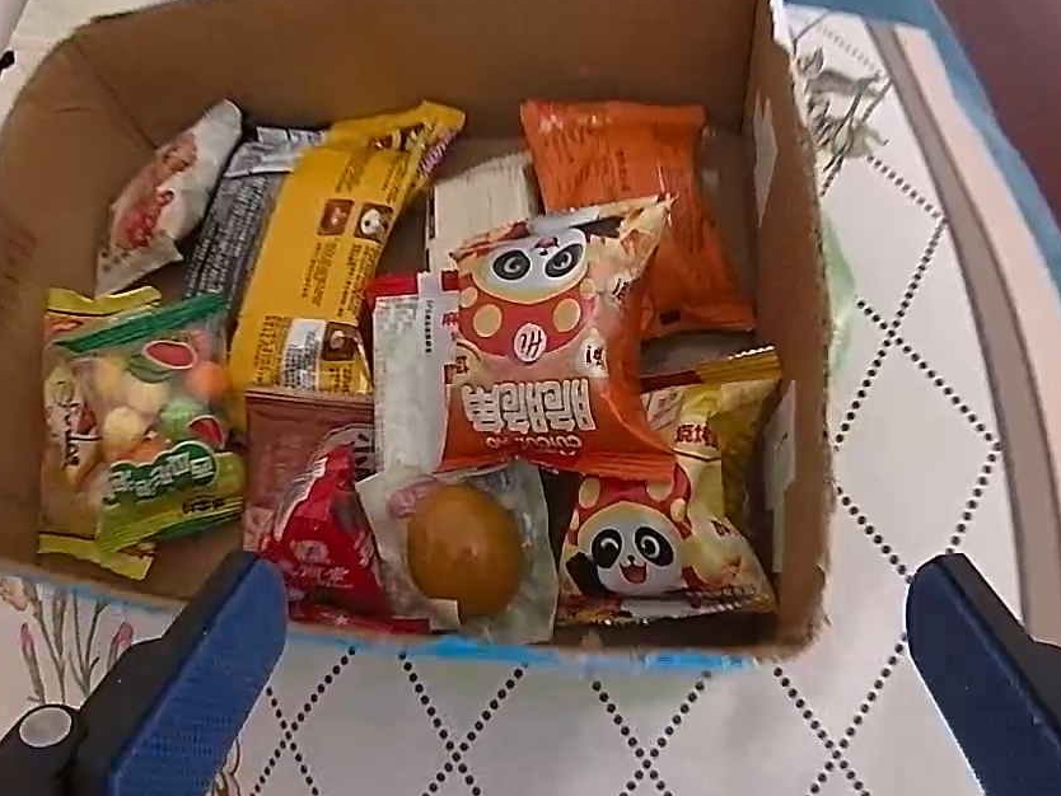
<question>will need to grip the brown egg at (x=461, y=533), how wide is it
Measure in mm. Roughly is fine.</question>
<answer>approx. 43 millimeters</answer>
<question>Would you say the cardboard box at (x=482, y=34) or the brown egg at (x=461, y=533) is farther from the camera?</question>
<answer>the cardboard box</answer>
